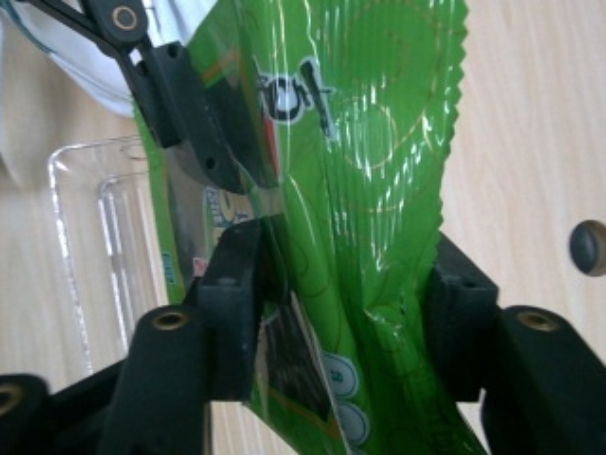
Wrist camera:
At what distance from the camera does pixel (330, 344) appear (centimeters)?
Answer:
Maybe 8 cm.
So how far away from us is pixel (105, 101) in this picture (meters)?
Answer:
About 0.24 m from the camera.
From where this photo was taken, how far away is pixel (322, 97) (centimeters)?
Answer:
About 7 cm from the camera.
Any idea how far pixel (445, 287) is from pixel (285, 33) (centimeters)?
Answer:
Around 5 cm, point to point.
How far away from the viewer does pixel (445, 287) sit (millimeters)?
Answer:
Roughly 76 mm.
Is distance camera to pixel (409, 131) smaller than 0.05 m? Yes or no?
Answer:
No.
